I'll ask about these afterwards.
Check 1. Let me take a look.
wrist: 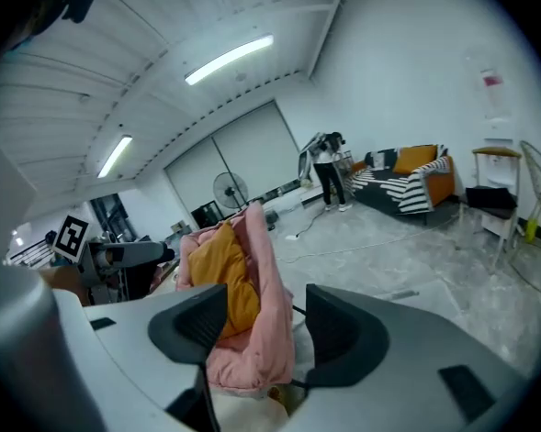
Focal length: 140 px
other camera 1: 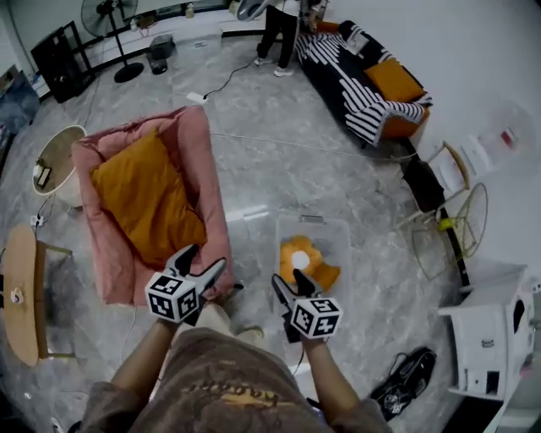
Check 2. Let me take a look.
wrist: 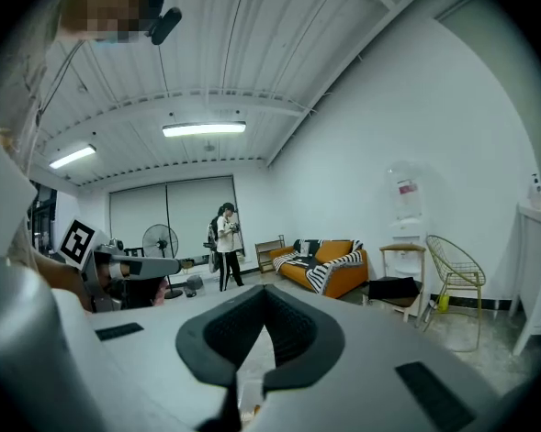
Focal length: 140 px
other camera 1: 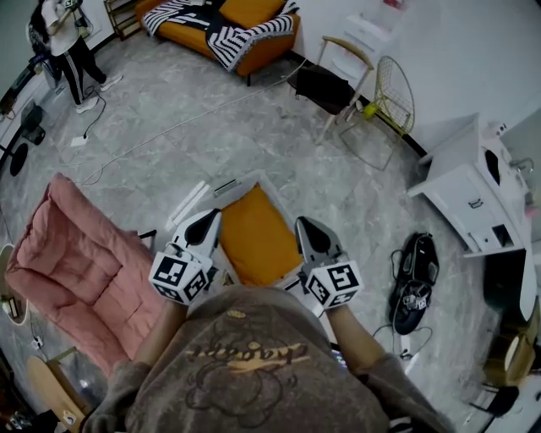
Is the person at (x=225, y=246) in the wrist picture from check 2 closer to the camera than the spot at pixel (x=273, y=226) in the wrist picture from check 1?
yep

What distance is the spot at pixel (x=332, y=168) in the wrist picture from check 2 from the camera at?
about 6.1 ft

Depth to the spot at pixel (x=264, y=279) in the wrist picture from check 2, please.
about 8.8 ft

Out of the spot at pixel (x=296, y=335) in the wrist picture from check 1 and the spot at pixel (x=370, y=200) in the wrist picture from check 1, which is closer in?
the spot at pixel (x=296, y=335) in the wrist picture from check 1

